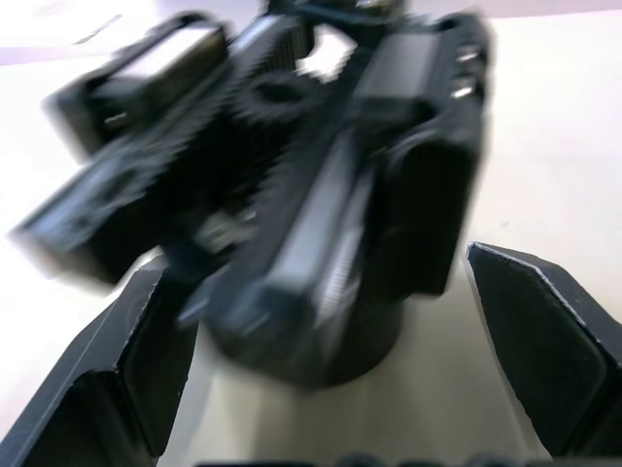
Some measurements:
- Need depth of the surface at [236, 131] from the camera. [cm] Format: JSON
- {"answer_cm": 6.3}
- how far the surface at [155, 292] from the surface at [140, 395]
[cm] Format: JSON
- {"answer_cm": 1.8}
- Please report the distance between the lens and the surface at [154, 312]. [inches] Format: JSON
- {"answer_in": 2.7}
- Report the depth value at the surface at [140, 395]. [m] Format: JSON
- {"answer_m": 0.064}
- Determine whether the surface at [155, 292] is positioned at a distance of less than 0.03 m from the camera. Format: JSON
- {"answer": false}
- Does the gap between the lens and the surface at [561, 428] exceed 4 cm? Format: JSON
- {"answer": true}
